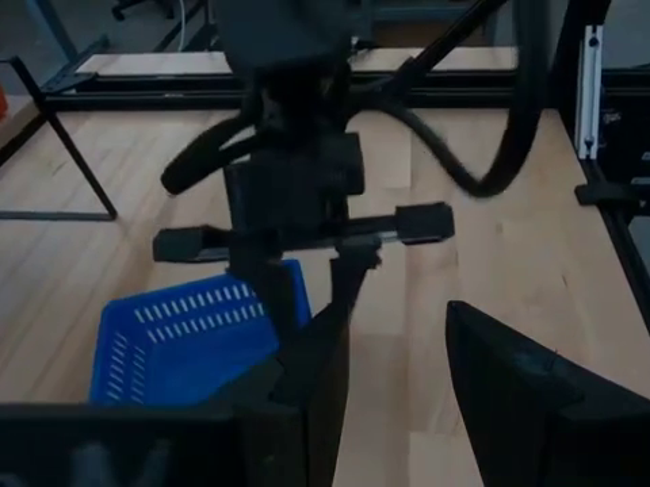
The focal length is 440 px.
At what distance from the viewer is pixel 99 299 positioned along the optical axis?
17.24 inches

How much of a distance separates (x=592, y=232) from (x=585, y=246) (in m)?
0.03

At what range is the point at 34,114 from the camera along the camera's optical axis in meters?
0.41

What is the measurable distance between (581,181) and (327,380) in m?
0.51

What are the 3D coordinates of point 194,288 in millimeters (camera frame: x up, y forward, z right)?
(-37, 364, -105)

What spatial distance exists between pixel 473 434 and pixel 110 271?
0.45m

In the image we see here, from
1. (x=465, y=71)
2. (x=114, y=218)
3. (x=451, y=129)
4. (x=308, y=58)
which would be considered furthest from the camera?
(x=465, y=71)

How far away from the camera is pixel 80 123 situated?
0.68 metres

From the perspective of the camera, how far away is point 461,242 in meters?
0.44

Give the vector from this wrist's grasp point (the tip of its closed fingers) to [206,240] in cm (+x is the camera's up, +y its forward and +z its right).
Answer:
(2.2, 17.4, -9.3)

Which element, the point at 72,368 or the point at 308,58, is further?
the point at 72,368

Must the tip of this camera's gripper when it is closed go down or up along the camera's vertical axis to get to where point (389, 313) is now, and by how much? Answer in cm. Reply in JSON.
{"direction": "down", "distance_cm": 4.2}

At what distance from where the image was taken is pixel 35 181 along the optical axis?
0.58 meters

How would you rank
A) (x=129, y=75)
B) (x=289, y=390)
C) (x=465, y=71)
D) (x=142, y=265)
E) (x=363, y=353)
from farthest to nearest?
(x=129, y=75), (x=465, y=71), (x=142, y=265), (x=363, y=353), (x=289, y=390)

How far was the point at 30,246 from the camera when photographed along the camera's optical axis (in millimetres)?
501

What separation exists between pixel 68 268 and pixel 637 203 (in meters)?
0.60

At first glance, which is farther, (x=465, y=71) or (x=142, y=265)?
(x=465, y=71)

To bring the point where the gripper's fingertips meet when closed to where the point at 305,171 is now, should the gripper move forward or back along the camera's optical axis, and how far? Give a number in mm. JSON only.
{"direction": "forward", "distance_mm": 104}

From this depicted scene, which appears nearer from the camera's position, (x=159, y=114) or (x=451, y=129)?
(x=451, y=129)

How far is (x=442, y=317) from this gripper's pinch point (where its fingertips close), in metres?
0.29

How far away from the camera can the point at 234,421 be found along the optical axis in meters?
0.04

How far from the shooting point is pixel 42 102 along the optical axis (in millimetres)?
412

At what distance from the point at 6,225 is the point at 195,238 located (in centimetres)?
38.1

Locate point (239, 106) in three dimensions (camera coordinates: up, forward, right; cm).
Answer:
(20.2, 65.7, -12.4)

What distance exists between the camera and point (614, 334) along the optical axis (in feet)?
1.15

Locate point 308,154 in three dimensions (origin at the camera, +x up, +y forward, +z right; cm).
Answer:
(4.3, 21.4, -0.8)

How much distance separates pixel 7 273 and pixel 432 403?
0.44 m
